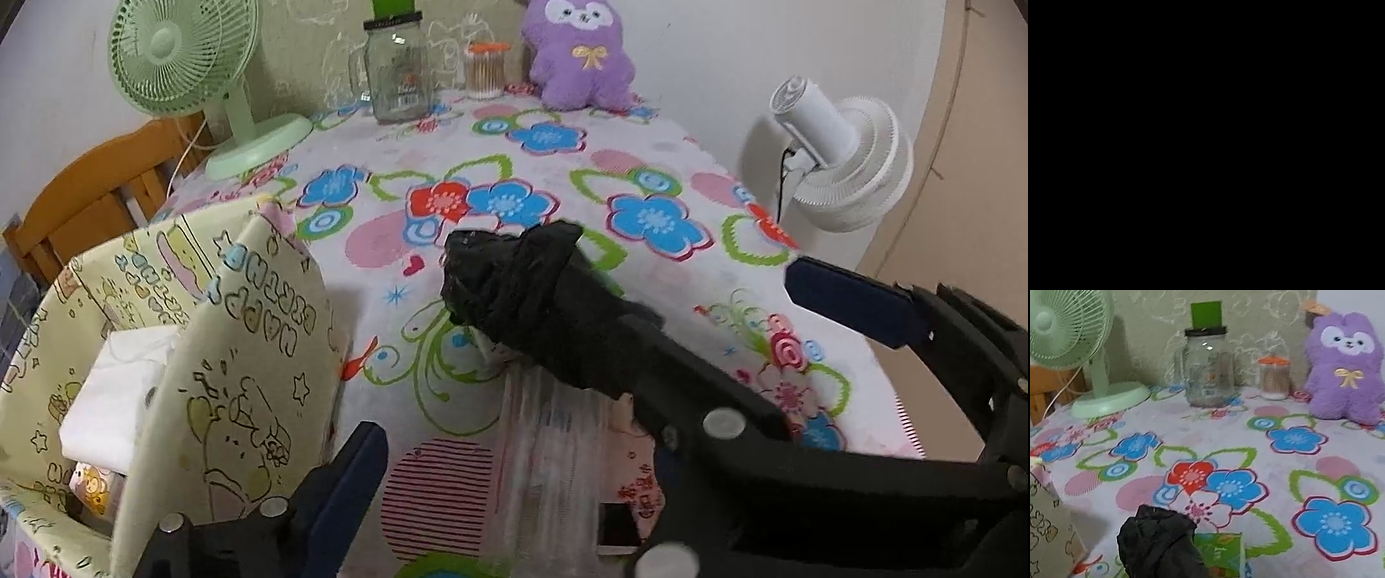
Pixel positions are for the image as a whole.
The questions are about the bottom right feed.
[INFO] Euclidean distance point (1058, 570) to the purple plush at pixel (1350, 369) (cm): 46.8
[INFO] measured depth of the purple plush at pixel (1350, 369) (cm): 44.5
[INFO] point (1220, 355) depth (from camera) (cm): 50.9
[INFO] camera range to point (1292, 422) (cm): 46.0
